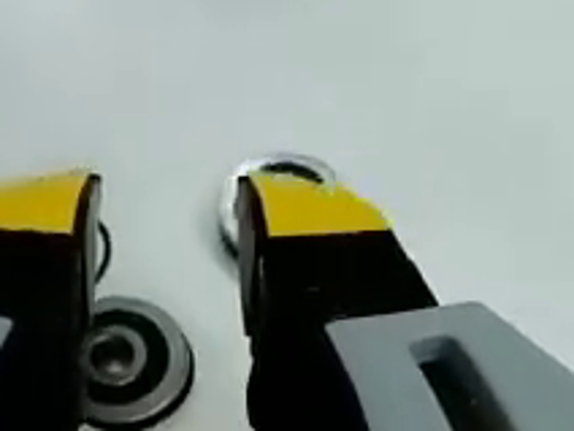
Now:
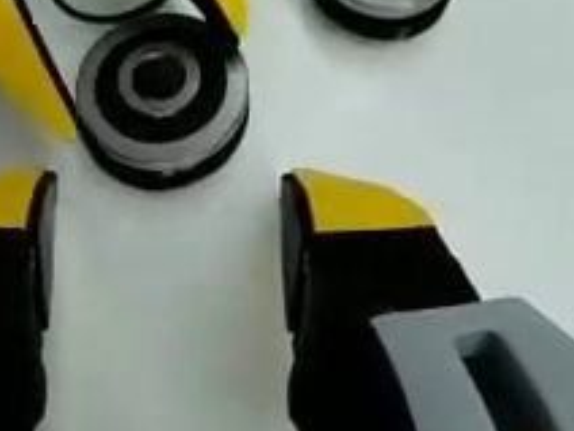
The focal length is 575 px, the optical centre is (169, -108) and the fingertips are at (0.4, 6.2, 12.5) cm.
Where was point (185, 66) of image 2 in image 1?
[131, 342]
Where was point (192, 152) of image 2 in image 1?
[153, 405]
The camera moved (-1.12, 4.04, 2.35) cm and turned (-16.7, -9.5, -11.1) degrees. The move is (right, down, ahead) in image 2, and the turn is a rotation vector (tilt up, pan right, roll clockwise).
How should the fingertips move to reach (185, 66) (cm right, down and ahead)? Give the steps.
In image 1: (131, 342)
Lens distortion: too large to triangulate
Depth ≈ 13.3 cm
Right of the camera ≈ 0.4 cm
Down from the camera ≈ 4.2 cm
Offset = (right, down, depth) − fingertips = (0.4, 4.2, 13.3) − (0.4, 6.2, 12.5) = (0.0, -2.0, 0.8) cm
If I closed now, would that point be between the fingertips? no
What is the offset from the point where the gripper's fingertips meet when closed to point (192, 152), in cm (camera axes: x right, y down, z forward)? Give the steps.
In image 1: (153, 405)
Lens distortion: too large to triangulate
Depth ≈ 12.0 cm
Right of the camera ≈ 0.5 cm
Down from the camera ≈ 5.9 cm
Offset = (right, down, depth) − fingertips = (0.5, 5.9, 12.0) − (0.4, 6.2, 12.5) = (0.1, -0.3, -0.5) cm
If I closed now, would that point be between the fingertips? yes
